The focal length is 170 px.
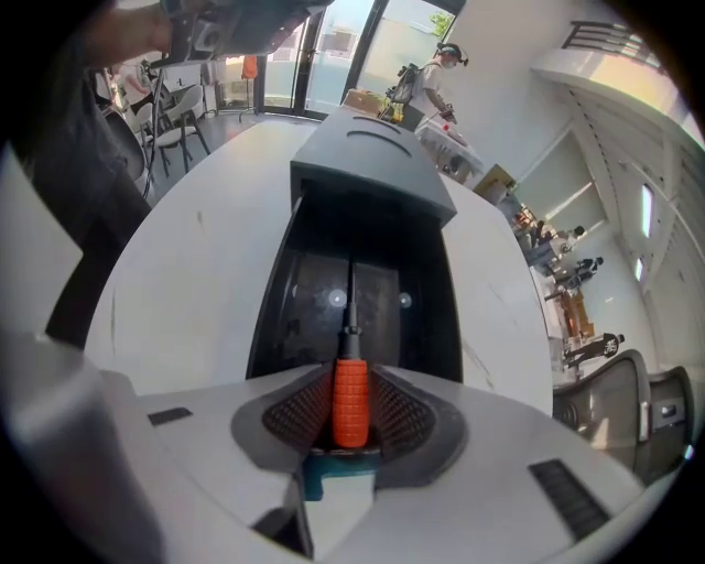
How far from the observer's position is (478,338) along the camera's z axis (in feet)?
0.597

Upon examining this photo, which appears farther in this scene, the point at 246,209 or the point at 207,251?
the point at 246,209

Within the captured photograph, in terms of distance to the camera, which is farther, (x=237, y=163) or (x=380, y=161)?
(x=237, y=163)

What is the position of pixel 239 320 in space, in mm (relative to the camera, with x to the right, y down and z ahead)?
(-103, 33, 128)

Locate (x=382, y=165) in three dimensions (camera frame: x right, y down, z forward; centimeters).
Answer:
(2.9, -12.1, 14.9)

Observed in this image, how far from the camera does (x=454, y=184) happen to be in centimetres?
34.8

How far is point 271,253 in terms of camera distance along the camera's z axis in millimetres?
162

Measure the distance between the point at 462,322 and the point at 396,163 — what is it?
0.674 ft

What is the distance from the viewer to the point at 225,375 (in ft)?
0.352

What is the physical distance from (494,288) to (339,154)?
0.976 feet

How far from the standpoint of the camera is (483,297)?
213 millimetres

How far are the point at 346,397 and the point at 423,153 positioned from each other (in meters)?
0.307

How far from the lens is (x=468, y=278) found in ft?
0.719

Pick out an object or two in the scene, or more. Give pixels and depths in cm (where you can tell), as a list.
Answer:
- black container [277,303]
- orange-handled screwdriver [350,411]: 8.6 cm

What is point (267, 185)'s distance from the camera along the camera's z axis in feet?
0.659

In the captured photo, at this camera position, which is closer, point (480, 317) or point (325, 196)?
point (325, 196)

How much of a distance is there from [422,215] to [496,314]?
0.196 metres

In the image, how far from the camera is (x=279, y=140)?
0.876 feet
